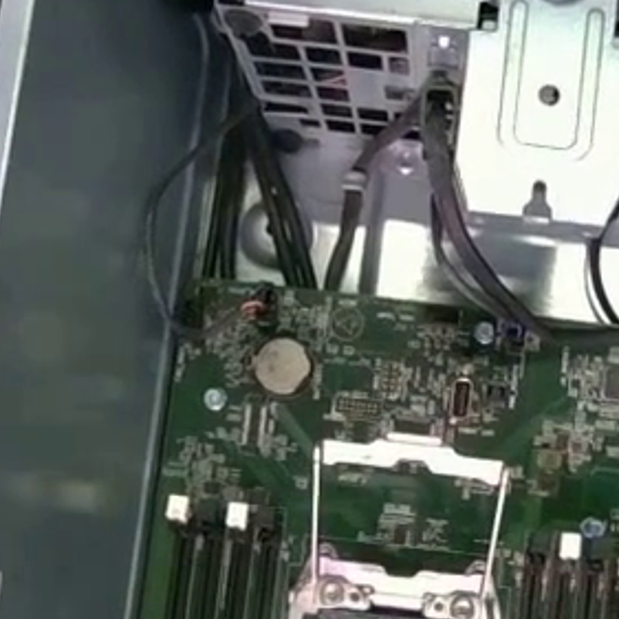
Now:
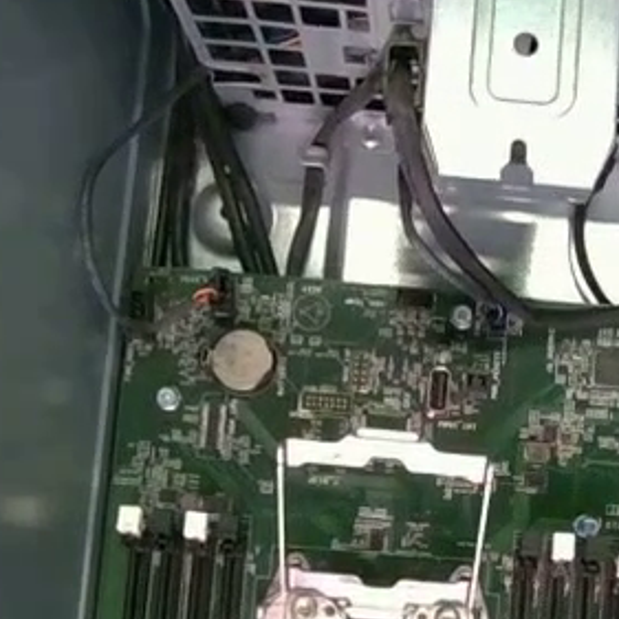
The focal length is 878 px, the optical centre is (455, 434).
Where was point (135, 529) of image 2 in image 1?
[182, 517]
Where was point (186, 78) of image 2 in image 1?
[239, 108]
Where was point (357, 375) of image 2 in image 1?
[387, 383]
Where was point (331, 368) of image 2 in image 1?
[363, 376]
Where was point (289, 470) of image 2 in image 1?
[324, 468]
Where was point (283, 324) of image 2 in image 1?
[320, 334]
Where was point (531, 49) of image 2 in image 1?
[554, 99]
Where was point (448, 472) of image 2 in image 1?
[466, 474]
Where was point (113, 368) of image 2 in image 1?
[166, 370]
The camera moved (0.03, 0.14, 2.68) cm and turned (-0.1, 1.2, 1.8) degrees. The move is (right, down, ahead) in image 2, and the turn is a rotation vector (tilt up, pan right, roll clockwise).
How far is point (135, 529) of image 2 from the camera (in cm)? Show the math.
Match in image 1: (182, 517)
Lens distortion: small
Without the rotation = (182, 517) rotated by (0.1, -1.2, -1.8) degrees = (164, 525)
Disparity in x = 164 - 135 = 29 px
Pixels from centre = 164 - 455 = -291 px
Depth = (focal length * move right - pixels from centre * move ahead) / disparity = (878 * 0.03 - (-291) * 2.68) / 29 = (26.34 - (-779.88)) / 29 = 806.22 / 29 = 27.8 cm
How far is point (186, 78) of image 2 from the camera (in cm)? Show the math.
Match in image 1: (239, 108)
Lens distortion: small
Without the rotation = (239, 108) rotated by (0.1, -1.2, -1.8) degrees = (209, 112)
Disparity in y = 112 - 78 = 34 px
Pixels from centre = 112 - 434 = -322 px
Depth = (focal length * move down - pixels from centre * move ahead) / disparity = (878 * 0.14 - (-322) * 2.68) / 34 = (122.92 - (-862.96)) / 34 = 985.88 / 34 = 29.0 cm
